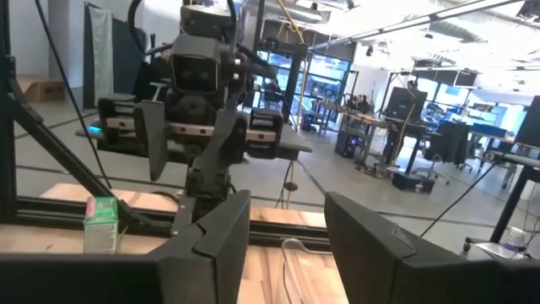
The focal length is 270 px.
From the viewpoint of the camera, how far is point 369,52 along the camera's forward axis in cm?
497.9

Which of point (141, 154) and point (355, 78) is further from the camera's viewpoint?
point (355, 78)

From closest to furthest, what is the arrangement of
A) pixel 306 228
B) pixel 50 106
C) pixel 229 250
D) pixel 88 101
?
pixel 229 250 → pixel 306 228 → pixel 50 106 → pixel 88 101

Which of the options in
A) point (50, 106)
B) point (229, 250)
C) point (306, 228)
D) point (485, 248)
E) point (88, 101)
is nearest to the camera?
point (229, 250)

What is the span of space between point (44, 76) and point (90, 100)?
76.1cm

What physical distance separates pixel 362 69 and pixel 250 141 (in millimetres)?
5286

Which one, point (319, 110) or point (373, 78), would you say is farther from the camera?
point (319, 110)

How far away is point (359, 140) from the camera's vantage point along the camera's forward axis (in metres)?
4.943

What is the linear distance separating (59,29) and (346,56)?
191.03 inches

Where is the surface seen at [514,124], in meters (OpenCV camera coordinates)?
(4.123, -0.485, 4.536)

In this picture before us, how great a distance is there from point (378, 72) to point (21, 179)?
201.90 inches

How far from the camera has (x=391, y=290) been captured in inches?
2.39

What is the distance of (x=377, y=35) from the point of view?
4920 millimetres

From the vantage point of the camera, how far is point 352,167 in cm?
470.6

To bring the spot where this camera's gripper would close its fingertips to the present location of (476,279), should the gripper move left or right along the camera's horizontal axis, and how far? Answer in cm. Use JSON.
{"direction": "right", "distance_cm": 1.9}

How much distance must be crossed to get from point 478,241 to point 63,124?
16.281 feet

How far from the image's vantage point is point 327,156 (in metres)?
5.035

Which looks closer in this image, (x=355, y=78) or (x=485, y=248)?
(x=485, y=248)

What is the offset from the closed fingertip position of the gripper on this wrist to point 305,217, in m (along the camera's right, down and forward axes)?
(0.094, 0.159, 0.651)

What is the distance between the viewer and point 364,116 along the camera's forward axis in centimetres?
470.7

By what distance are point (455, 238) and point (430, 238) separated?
322mm

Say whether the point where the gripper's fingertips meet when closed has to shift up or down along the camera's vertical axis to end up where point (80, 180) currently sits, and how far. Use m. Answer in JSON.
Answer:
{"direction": "down", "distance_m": 0.030}

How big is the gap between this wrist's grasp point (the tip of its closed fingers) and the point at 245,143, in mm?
196

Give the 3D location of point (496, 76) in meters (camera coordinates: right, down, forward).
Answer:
(3.875, -1.307, 4.592)

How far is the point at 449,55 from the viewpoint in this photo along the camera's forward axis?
470.9cm

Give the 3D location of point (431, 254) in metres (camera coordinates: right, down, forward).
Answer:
(0.036, 0.022, 0.059)

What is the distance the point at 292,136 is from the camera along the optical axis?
109.0cm
